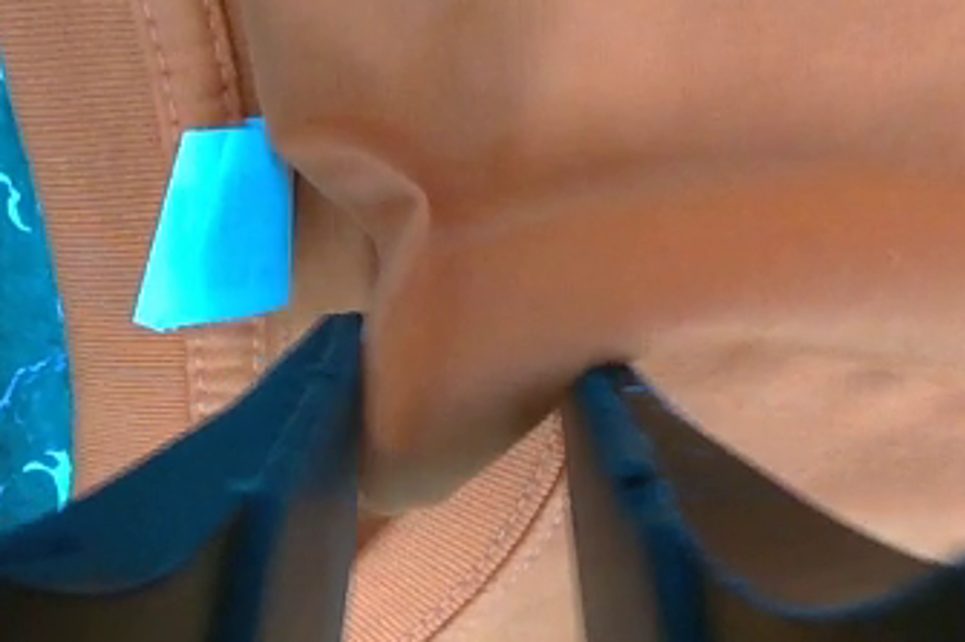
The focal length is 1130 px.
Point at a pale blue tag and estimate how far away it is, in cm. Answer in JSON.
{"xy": [220, 266], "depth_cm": 14.6}
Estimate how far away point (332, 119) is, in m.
0.141
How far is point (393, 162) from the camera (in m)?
0.142
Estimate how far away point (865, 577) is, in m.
0.069
